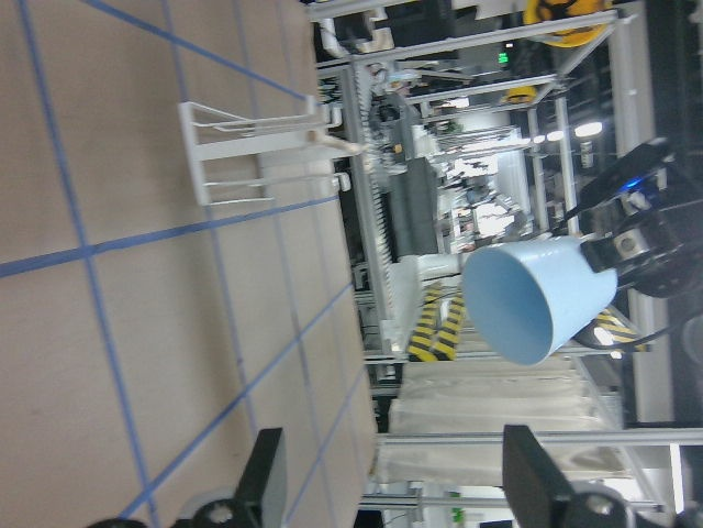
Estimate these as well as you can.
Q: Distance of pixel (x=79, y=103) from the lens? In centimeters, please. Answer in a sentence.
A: The depth is 46.9 cm.
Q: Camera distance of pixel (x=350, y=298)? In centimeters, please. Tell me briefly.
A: Maybe 140.8 cm.
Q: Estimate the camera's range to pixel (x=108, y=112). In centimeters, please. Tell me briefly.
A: 50.7 cm, roughly.
